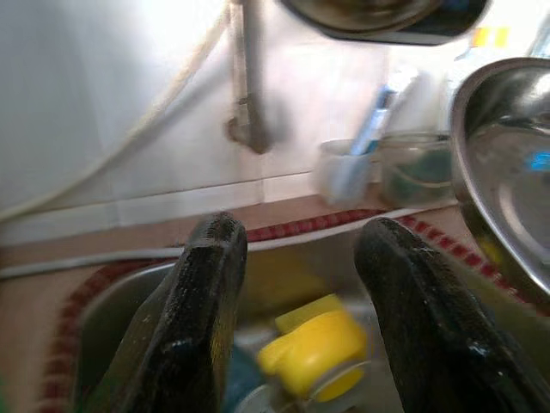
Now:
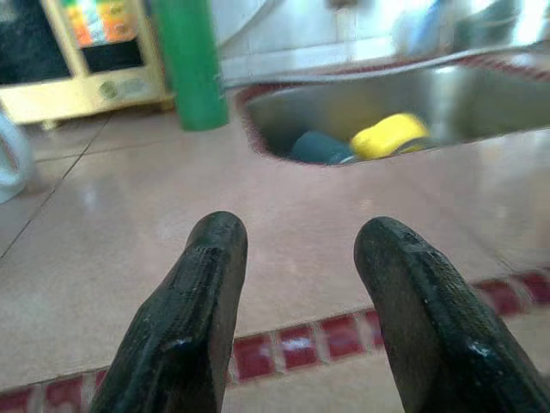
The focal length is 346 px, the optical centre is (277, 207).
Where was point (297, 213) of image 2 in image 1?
out of view
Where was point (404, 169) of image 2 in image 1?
out of view
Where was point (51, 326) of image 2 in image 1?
out of view
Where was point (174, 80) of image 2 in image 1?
out of view
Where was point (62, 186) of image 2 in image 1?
out of view
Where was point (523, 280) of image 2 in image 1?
out of view
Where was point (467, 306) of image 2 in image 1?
on the gripper
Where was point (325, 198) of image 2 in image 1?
out of view
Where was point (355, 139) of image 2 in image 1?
[263, 350]
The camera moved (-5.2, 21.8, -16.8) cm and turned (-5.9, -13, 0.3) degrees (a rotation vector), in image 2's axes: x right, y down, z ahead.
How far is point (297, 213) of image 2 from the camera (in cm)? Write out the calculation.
Match in image 1: out of view, so can't triangulate
Depth by eye ≈ 23.1 cm
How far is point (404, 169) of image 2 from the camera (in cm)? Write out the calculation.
Match in image 1: out of view, so can't triangulate
Depth by eye ≈ 26.6 cm
